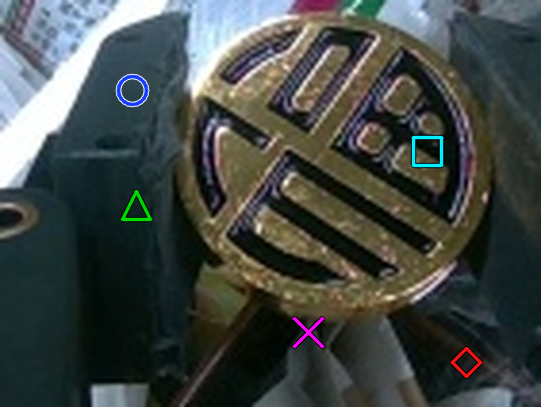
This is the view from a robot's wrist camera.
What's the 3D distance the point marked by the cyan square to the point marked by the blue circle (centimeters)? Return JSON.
{"value_cm": 3.4}
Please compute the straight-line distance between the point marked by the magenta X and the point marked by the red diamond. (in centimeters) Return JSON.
{"value_cm": 2.1}
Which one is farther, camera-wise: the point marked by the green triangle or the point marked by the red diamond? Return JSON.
{"value": "point marked by the red diamond"}
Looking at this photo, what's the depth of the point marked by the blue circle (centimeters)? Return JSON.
{"value_cm": 8.9}
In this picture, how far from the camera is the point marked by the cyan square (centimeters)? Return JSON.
{"value_cm": 9.4}
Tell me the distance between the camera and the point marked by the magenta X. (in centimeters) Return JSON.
{"value_cm": 10.8}
